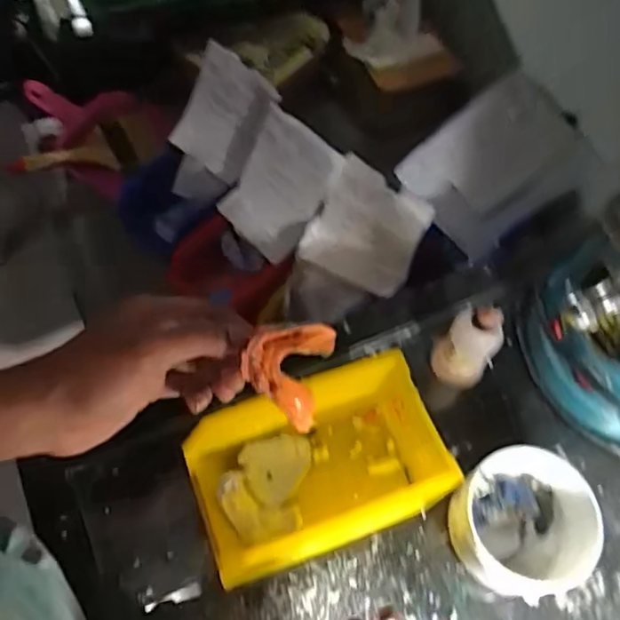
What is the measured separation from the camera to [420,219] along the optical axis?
2.030ft

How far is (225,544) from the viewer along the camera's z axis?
430mm

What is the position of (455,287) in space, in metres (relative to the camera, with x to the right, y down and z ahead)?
(0.135, -0.021, 0.574)

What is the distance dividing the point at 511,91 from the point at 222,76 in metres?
0.318

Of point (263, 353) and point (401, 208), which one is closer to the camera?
point (263, 353)

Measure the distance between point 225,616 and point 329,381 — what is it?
0.592 feet

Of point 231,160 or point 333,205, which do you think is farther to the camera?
point 231,160

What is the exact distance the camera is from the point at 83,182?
84.1cm

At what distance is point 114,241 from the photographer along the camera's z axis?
2.870 ft

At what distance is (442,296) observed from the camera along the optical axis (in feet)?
1.885

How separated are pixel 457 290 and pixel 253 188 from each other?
26.6 cm

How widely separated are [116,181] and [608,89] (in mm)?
601

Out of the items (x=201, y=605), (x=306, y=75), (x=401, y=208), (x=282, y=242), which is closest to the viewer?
(x=201, y=605)

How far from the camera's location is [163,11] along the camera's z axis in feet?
2.620

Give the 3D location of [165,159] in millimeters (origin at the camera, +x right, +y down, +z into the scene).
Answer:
(-178, -185, 762)

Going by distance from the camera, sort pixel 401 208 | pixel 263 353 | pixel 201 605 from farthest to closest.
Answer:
pixel 401 208, pixel 201 605, pixel 263 353

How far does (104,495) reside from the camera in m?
0.474

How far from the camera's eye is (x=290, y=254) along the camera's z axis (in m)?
0.682

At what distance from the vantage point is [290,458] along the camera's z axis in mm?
476

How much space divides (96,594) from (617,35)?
0.677 meters

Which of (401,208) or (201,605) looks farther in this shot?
(401,208)

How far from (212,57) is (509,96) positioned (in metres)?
0.329

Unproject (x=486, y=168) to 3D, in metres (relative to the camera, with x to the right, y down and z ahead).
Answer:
(0.203, -0.163, 0.713)
